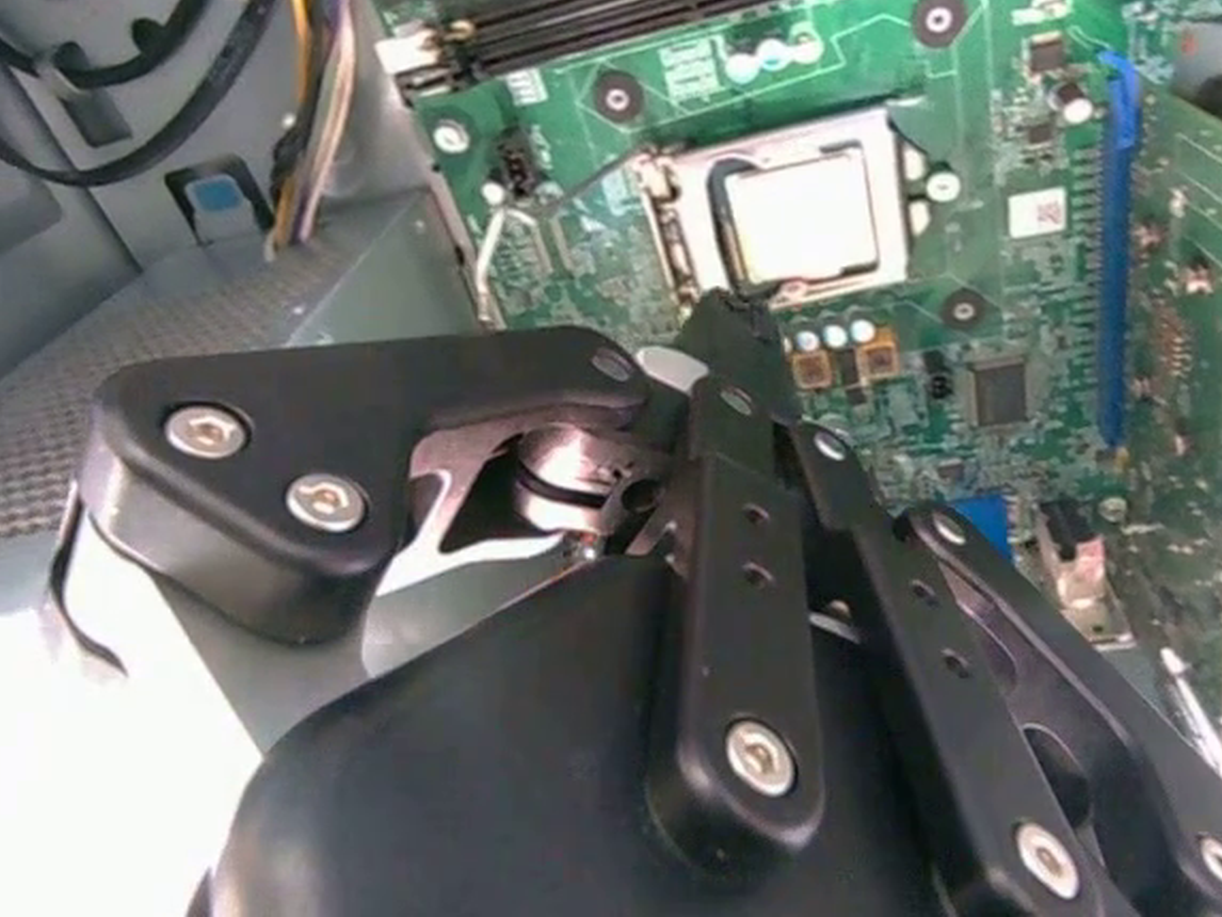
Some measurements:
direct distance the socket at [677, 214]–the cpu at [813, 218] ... 3.4 cm
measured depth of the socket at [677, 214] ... 21.3 cm
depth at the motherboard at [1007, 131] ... 20.1 cm
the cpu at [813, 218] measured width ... 3.5 cm
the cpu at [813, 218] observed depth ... 21.1 cm
